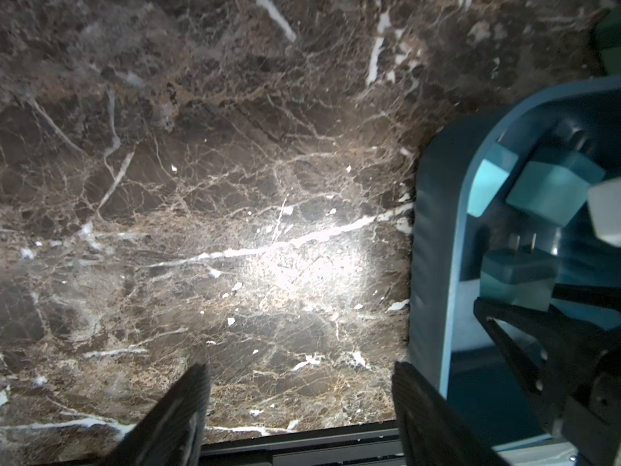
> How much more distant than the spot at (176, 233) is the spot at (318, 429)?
0.090 meters
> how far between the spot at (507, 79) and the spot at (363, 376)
0.256 meters
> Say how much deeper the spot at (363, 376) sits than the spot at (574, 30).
0.071 meters
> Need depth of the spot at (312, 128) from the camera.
0.175 meters
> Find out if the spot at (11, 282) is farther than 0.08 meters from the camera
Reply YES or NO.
YES
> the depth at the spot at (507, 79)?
0.188 meters
